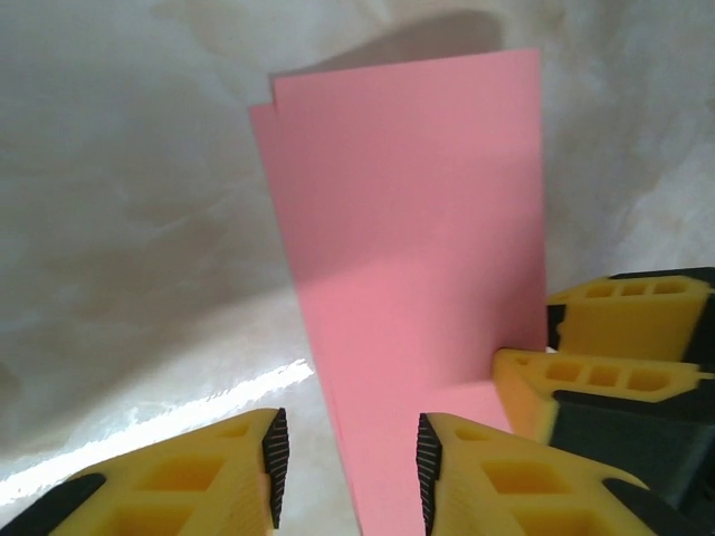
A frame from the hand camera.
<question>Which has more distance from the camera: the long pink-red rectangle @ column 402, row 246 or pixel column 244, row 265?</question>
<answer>The long pink-red rectangle @ column 402, row 246.</answer>
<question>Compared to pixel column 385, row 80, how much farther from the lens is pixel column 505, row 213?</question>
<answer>Approx. 27mm.</answer>
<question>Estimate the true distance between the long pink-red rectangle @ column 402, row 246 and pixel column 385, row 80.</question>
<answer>Approx. 50mm.</answer>
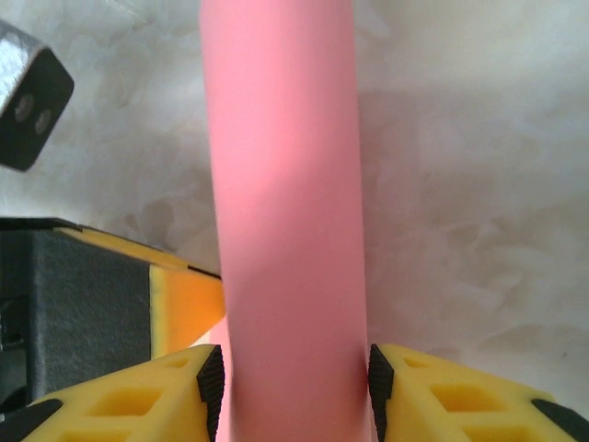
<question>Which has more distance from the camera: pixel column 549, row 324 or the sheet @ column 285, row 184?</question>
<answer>Pixel column 549, row 324.</answer>
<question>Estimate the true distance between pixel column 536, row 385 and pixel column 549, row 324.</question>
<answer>Approx. 19mm.</answer>
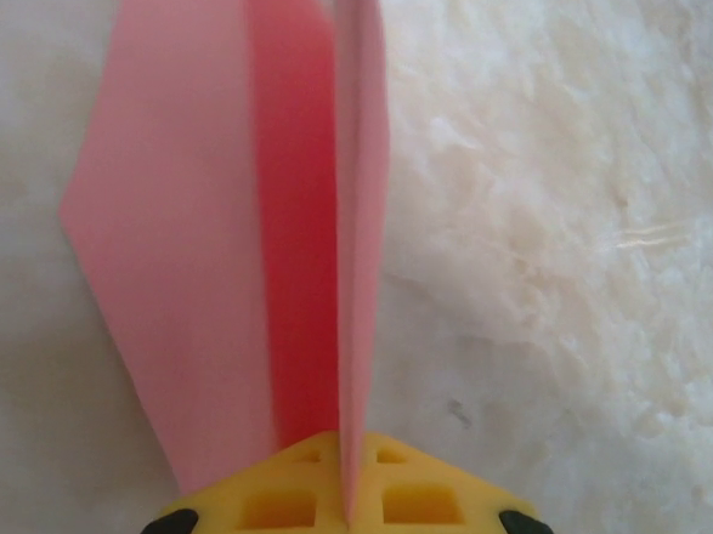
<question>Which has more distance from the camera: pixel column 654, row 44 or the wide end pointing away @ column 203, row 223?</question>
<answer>Pixel column 654, row 44.</answer>
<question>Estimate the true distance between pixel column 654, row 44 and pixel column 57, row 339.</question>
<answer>Approx. 342mm.</answer>
